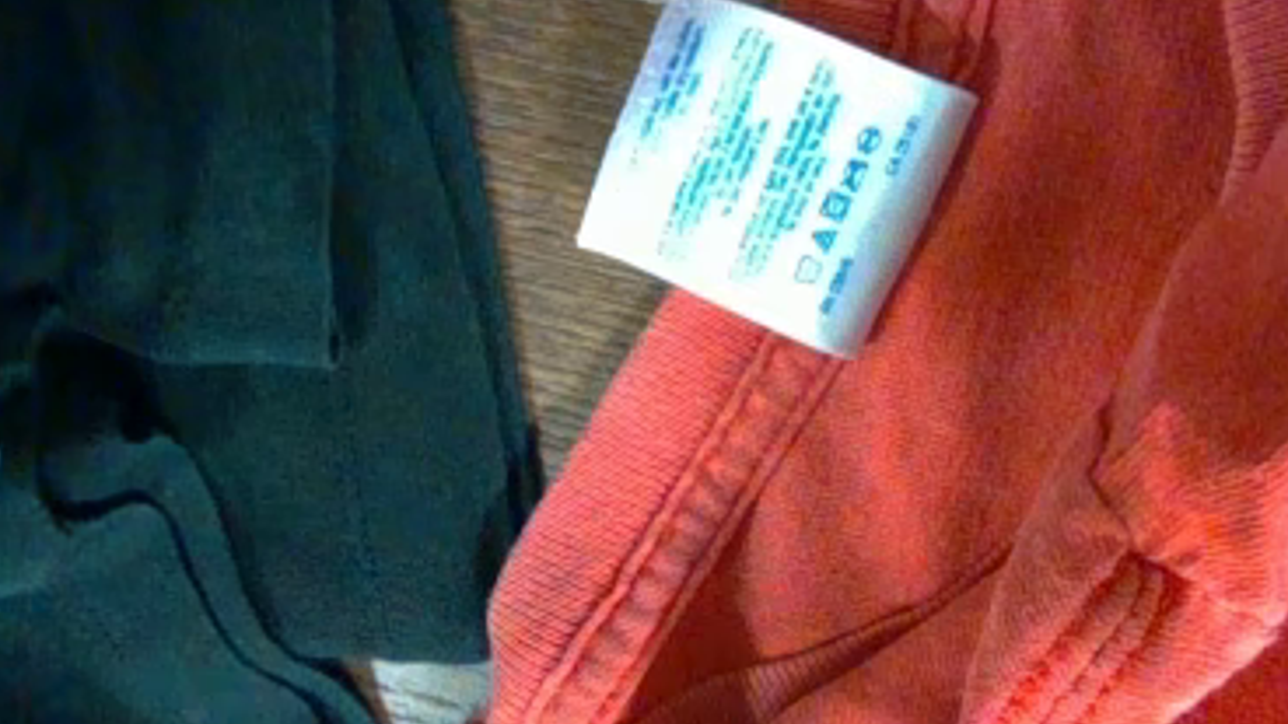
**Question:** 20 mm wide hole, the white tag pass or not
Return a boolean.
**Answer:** false

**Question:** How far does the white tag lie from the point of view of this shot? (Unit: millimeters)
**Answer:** 130 mm

